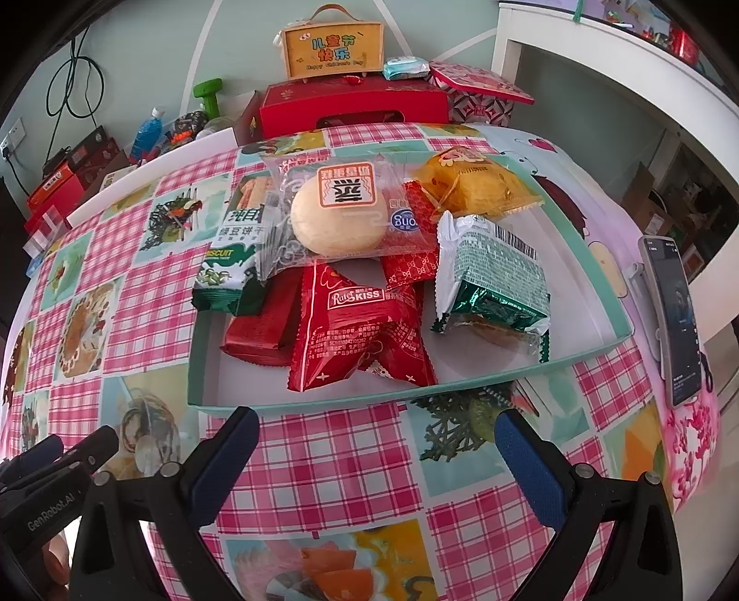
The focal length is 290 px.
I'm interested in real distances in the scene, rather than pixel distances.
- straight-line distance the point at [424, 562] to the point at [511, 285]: 16.3 centimetres
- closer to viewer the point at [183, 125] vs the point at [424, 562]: The point at [424, 562]
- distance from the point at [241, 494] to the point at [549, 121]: 117.1 centimetres
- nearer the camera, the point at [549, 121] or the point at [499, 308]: The point at [499, 308]
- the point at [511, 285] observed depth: 13.7 centimetres
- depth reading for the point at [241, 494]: 13.6 centimetres
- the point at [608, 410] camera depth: 14.7 centimetres
